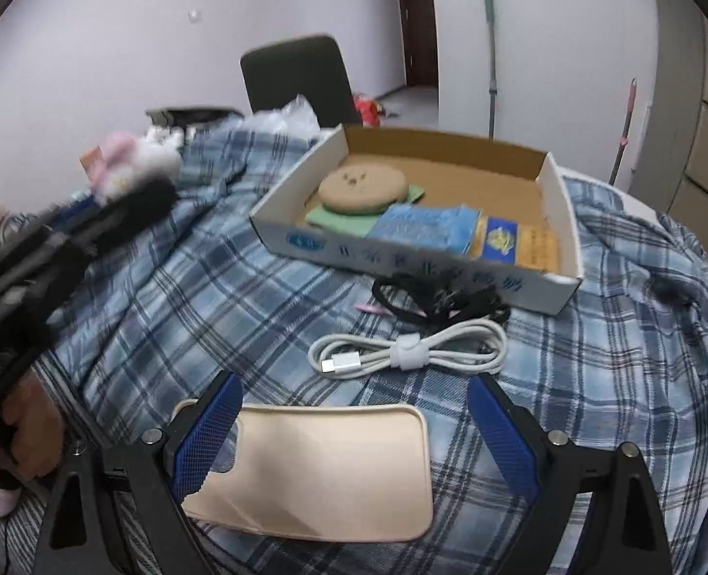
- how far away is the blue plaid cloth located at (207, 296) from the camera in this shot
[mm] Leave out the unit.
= 225
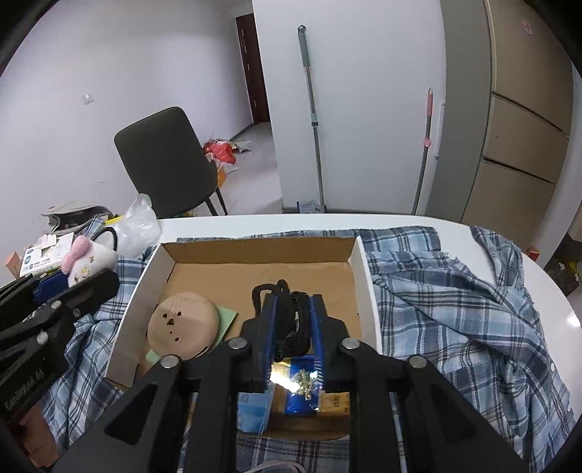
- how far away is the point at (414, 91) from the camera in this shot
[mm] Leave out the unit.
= 801
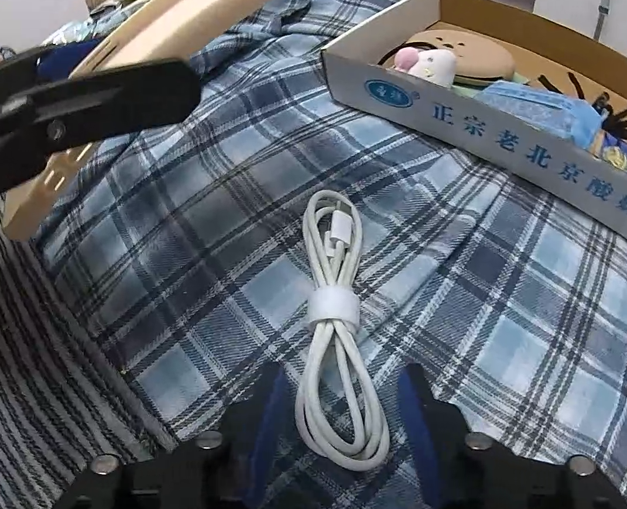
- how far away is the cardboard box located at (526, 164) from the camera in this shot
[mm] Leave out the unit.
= 164
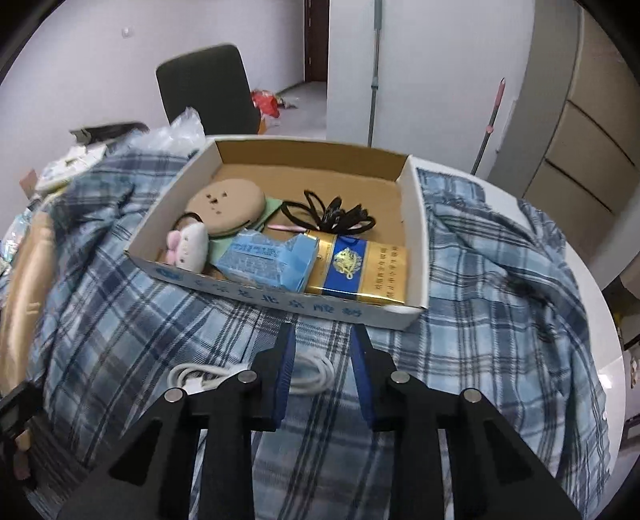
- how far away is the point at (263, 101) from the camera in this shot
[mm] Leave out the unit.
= 1901
